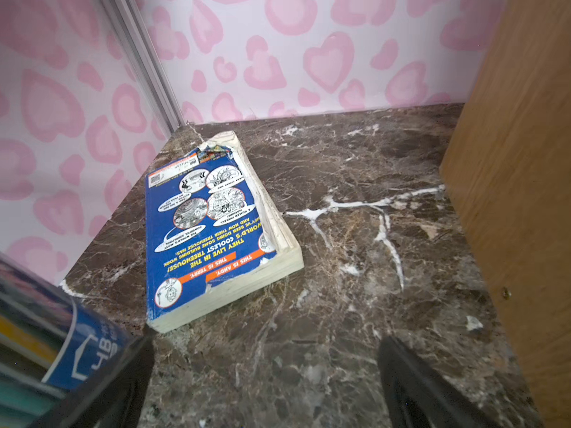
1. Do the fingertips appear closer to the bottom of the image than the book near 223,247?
yes
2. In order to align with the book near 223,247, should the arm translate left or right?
left
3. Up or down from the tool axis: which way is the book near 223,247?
down
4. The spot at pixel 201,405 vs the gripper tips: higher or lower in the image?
lower
